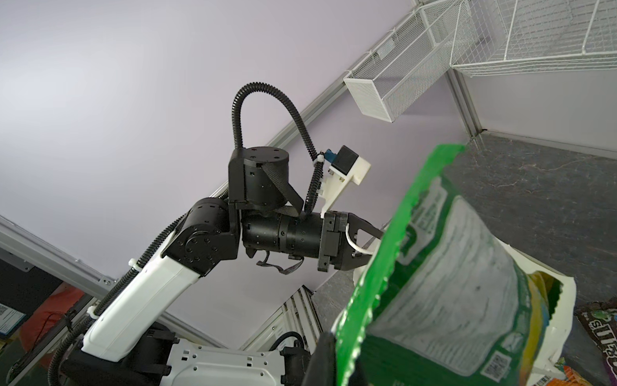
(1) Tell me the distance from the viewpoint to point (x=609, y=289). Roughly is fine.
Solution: 36 cm
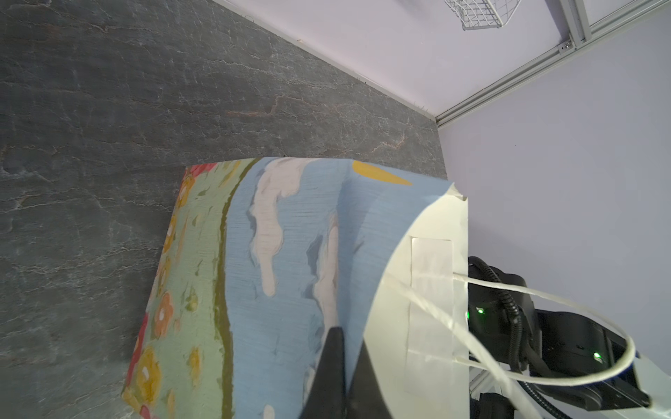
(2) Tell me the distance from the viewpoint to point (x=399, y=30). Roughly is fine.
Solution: 53 cm
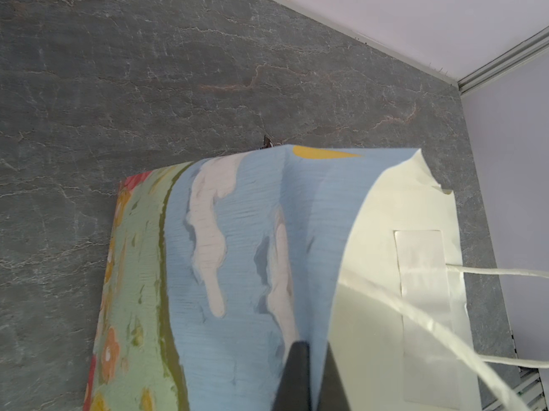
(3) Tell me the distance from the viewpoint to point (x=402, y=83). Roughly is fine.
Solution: 60 cm
